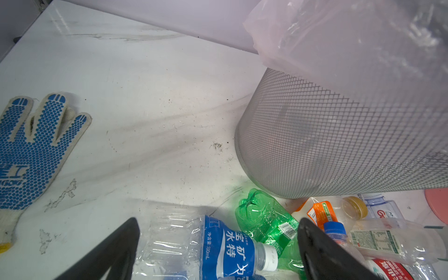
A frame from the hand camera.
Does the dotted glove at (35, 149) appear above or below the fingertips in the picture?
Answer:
Above
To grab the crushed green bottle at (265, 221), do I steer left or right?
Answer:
Right
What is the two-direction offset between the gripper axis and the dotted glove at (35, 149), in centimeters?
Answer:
Left: 28.0 centimeters, down: 3.5 centimeters
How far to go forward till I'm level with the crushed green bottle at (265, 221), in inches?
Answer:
4.4 inches
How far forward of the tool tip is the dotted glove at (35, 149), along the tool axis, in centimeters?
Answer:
15.0 centimeters
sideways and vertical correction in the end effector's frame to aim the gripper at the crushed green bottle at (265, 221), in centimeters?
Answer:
Right: 7.6 centimeters, down: 14.3 centimeters
